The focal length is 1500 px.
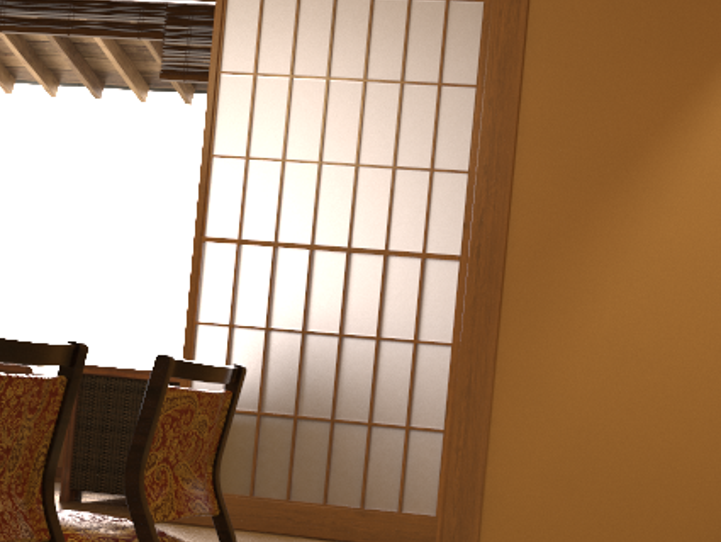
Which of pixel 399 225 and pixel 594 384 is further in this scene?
pixel 399 225

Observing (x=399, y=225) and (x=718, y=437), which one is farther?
(x=399, y=225)

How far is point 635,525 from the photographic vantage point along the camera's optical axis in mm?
4854

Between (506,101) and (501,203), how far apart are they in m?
0.34

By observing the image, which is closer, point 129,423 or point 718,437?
point 718,437

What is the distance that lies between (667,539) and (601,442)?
1.26 ft

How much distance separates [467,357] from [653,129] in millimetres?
979

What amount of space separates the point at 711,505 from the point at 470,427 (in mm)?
842

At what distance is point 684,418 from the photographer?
15.9 ft

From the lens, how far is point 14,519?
8.55 feet

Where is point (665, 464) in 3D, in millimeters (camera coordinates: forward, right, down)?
(4853, 1003, 633)

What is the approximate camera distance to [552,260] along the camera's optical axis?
5.02 m

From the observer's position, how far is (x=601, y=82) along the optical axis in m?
5.05

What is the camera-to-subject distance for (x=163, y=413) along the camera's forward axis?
3.23 m

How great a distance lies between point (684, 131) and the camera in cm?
495

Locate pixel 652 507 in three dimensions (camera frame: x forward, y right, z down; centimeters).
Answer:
(485, 96, 77)

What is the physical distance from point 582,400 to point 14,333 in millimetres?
9955

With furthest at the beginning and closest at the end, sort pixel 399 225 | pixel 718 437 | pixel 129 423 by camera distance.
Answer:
pixel 399 225 > pixel 129 423 > pixel 718 437

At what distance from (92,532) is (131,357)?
1058 centimetres

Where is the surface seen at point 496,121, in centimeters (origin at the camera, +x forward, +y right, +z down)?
(512, 46, -50)

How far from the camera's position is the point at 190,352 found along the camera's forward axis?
17.6ft

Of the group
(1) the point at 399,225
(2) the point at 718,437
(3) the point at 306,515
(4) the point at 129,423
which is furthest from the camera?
(1) the point at 399,225

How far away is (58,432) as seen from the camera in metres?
2.74
